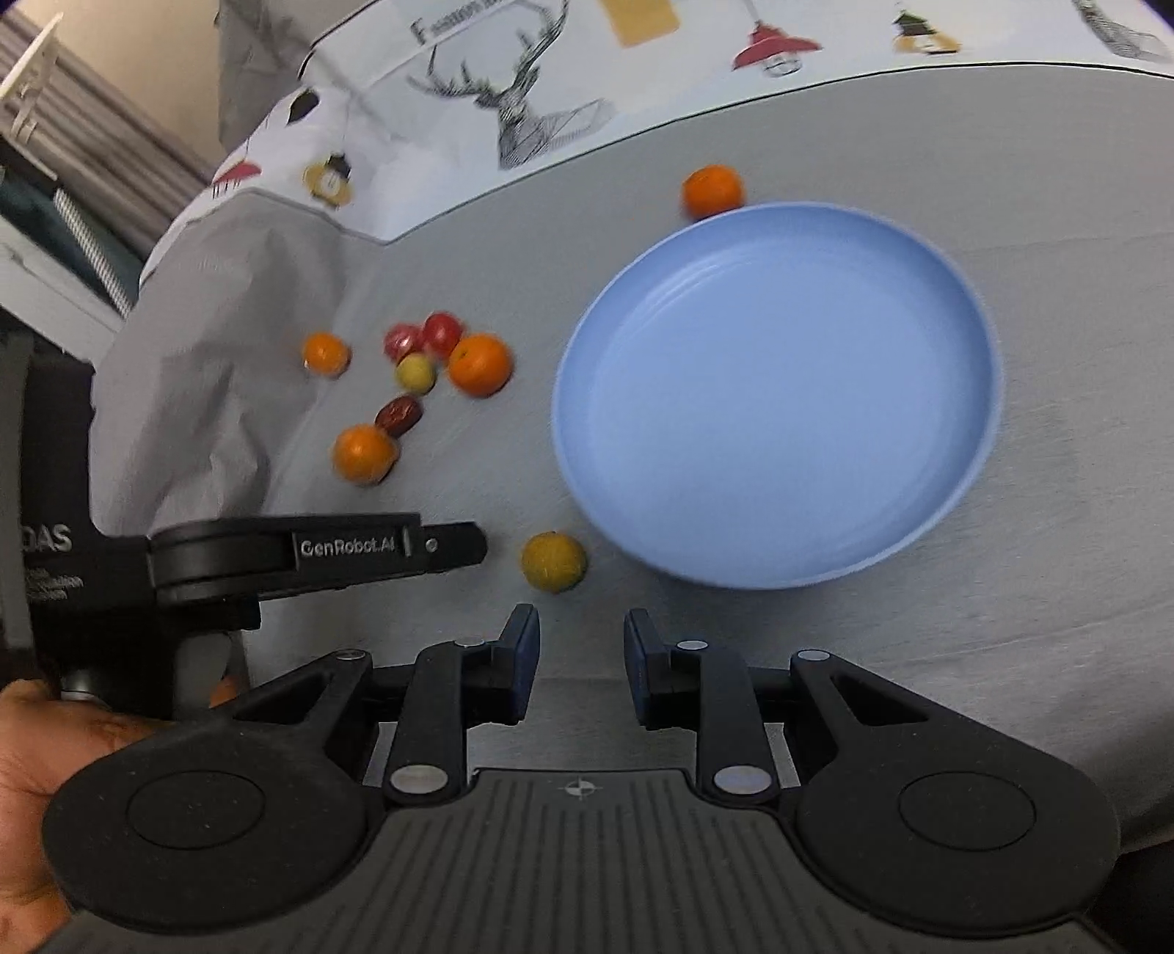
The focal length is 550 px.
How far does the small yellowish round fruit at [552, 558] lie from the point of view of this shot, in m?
0.229 metres
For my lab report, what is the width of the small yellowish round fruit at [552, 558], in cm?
2.8 centimetres
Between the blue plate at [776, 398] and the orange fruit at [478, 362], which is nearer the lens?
the blue plate
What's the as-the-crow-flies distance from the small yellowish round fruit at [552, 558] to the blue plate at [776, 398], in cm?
12.0 centimetres
